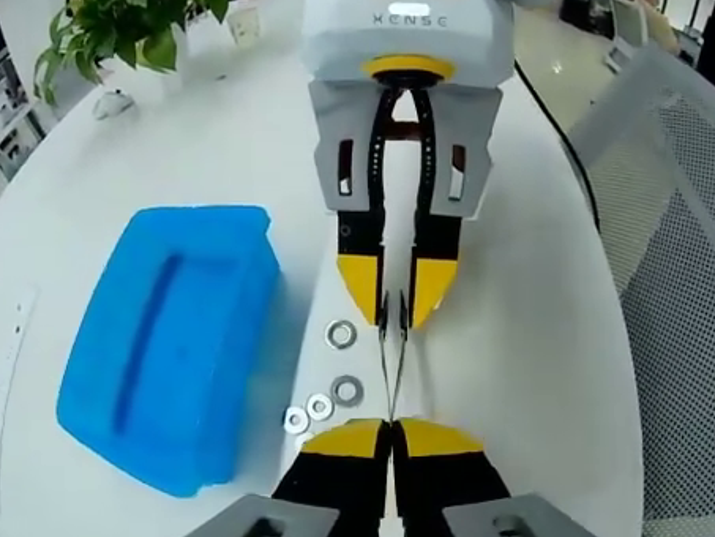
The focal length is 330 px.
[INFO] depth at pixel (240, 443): 170mm.
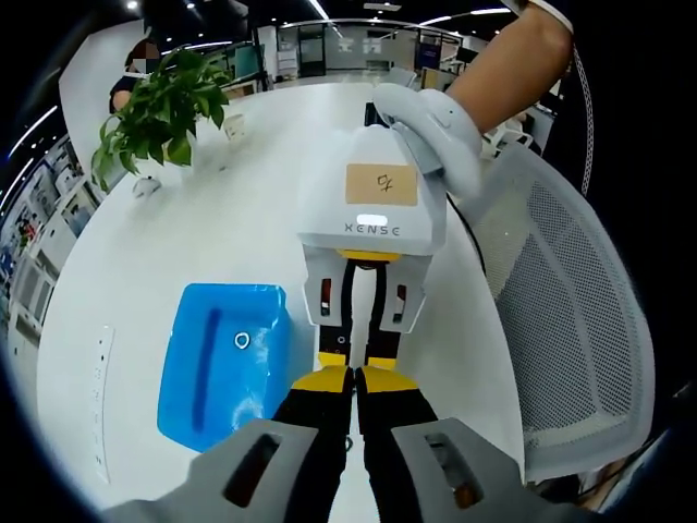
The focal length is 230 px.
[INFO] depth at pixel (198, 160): 512mm.
